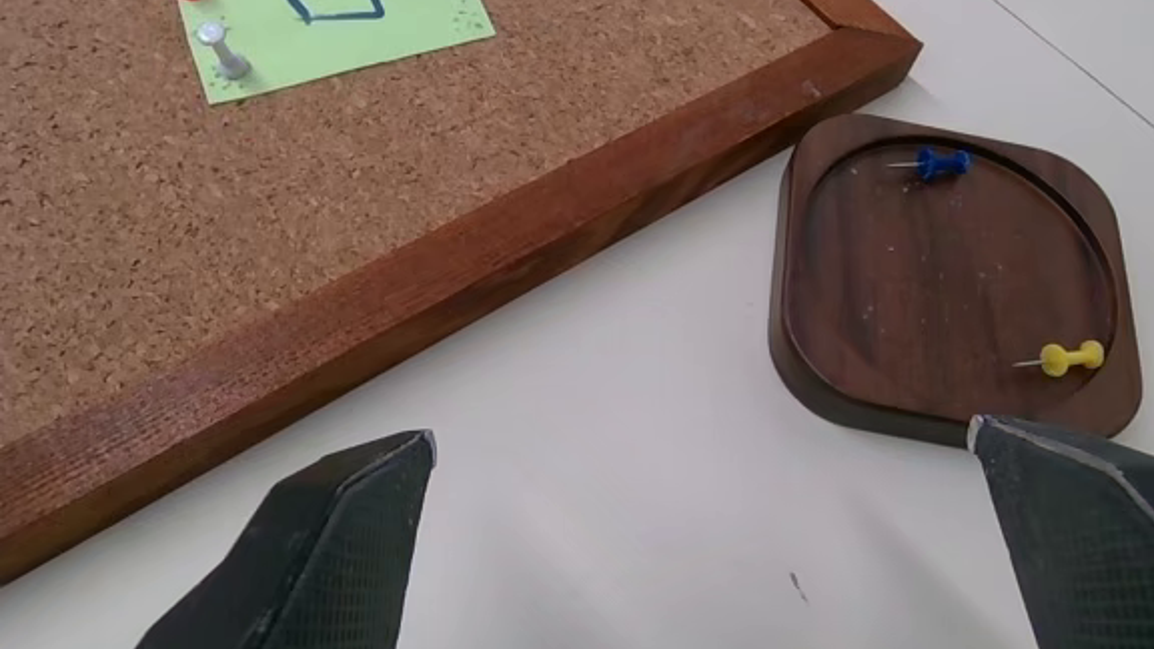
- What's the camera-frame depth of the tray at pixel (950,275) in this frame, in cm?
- about 19.6 cm
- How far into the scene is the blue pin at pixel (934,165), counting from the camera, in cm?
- about 20.7 cm
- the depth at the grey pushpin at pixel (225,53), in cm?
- about 19.1 cm
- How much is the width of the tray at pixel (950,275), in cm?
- about 9.2 cm
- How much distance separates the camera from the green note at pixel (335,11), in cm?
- about 21.0 cm
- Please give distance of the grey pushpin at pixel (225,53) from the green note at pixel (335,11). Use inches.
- about 1.3 in
